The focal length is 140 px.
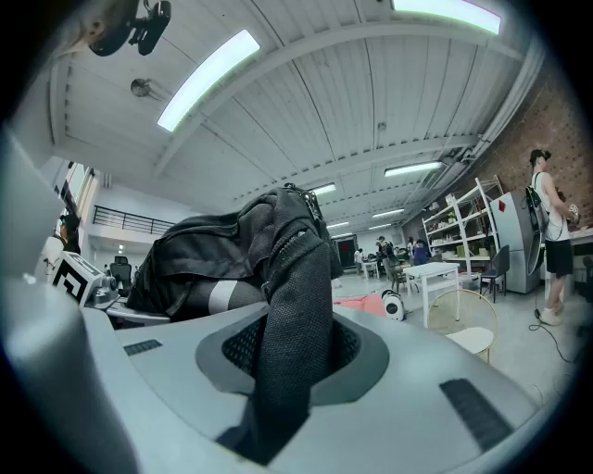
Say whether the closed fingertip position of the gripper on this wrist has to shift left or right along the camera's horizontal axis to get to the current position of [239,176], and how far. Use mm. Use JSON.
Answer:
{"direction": "left", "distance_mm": 1132}

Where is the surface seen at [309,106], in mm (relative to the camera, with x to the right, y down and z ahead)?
(167, -1594, 1383)

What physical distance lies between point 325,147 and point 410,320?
309.5 centimetres

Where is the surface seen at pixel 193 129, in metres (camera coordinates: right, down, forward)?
(-1.159, -1.187, 1.133)

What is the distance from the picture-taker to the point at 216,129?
4.847 feet

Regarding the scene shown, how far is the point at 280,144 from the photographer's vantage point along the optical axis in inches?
77.32

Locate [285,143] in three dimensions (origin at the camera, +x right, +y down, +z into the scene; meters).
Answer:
(-0.167, -1.422, 1.966)

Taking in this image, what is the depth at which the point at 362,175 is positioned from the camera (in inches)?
116.65

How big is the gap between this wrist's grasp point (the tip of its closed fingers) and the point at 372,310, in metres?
0.915

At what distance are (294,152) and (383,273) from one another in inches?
240.29

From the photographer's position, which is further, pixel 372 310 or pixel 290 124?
pixel 290 124

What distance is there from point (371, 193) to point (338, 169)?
204.6 cm

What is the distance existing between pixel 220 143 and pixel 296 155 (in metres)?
1.233

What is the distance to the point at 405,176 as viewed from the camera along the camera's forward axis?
2.999 meters

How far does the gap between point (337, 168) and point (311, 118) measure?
1.077m

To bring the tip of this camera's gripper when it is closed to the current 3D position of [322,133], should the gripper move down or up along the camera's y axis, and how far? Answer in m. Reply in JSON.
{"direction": "up", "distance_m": 1.572}

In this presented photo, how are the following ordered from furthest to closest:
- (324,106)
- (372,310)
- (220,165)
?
(220,165) → (324,106) → (372,310)

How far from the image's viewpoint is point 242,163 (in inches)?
88.29

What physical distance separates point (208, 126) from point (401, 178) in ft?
14.107

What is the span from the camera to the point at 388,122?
1546mm

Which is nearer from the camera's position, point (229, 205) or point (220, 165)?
point (220, 165)

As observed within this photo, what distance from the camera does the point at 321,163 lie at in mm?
2495

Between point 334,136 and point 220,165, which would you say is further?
point 220,165

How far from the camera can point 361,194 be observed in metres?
3.924

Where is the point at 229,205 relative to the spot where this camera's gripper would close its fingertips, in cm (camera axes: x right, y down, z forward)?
(-183.3, -84.1, 347.9)

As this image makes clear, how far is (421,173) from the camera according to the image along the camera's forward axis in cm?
282.5

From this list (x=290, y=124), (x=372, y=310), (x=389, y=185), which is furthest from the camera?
(x=389, y=185)
